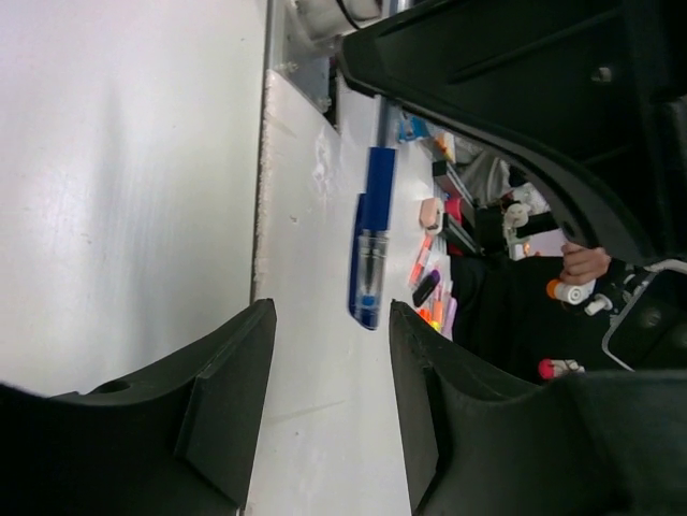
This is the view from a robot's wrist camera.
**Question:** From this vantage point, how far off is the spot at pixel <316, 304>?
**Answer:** The camera is 390mm from the spot at pixel <316, 304>.

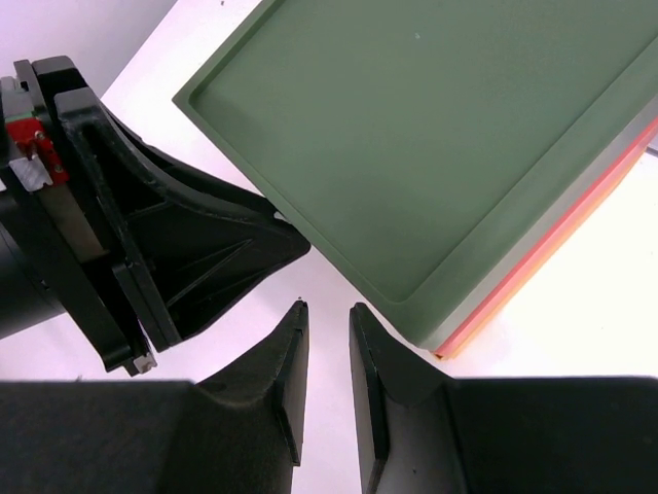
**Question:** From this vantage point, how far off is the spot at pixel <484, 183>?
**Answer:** The camera is 151mm from the spot at pixel <484, 183>.

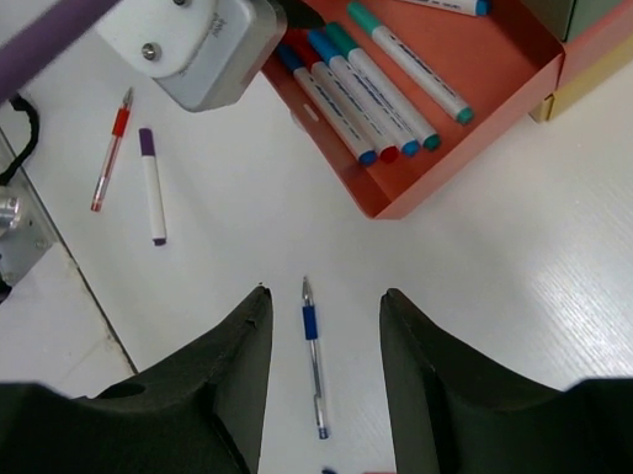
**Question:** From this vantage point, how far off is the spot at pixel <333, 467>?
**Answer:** The camera is 415mm from the spot at pixel <333, 467>.

